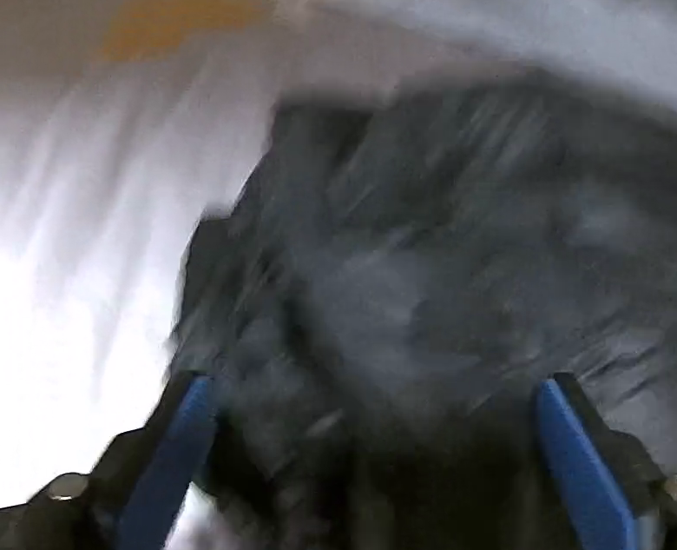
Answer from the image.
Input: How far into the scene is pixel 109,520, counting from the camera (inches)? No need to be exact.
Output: ~3 in
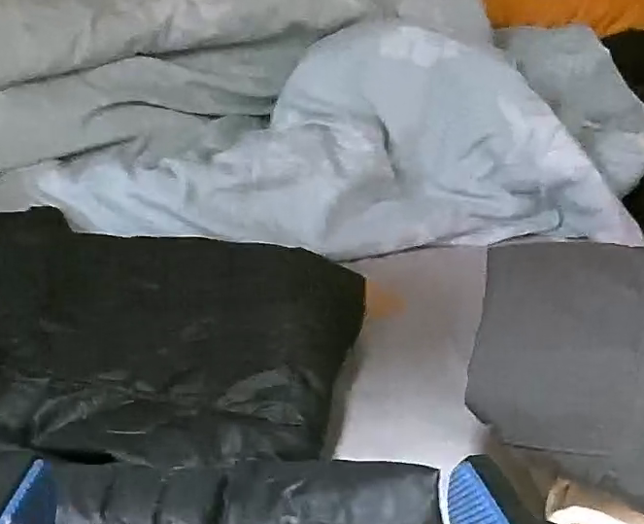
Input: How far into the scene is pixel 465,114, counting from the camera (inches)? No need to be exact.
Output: ~22 in
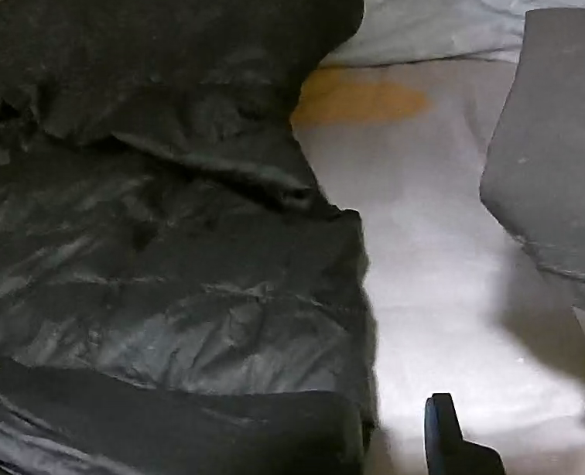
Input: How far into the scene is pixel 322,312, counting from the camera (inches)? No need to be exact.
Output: ~7 in
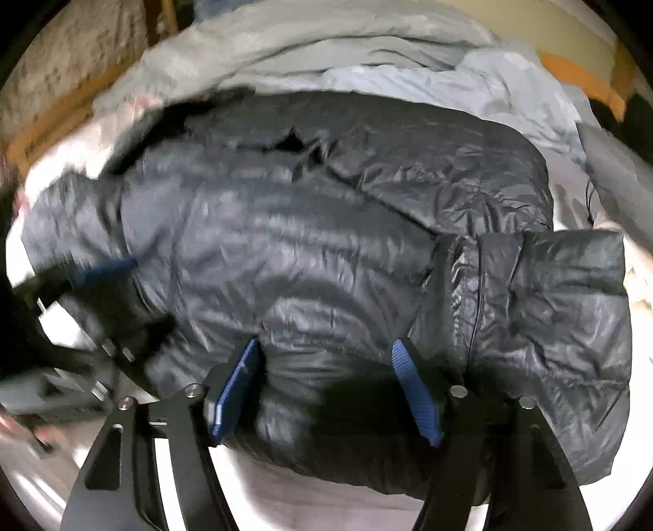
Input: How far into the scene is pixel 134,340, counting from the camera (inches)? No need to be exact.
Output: ~4 in
